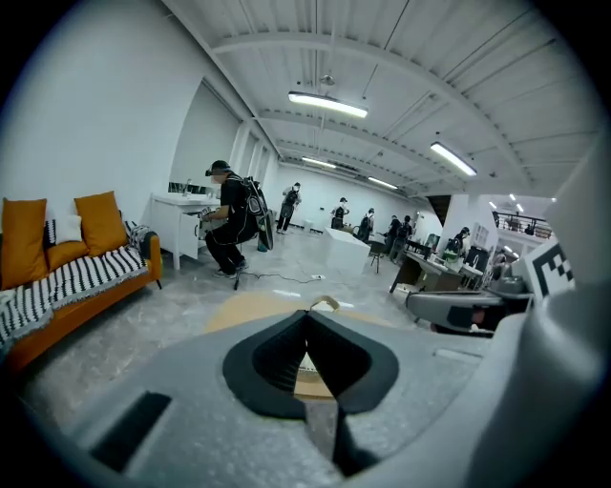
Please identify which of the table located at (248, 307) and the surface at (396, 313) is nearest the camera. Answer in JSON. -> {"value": "table located at (248, 307)"}
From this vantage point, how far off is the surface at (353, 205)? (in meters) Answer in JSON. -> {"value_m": 4.73}
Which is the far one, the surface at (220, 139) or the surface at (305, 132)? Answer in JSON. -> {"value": "surface at (305, 132)"}
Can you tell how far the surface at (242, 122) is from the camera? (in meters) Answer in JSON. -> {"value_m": 2.54}
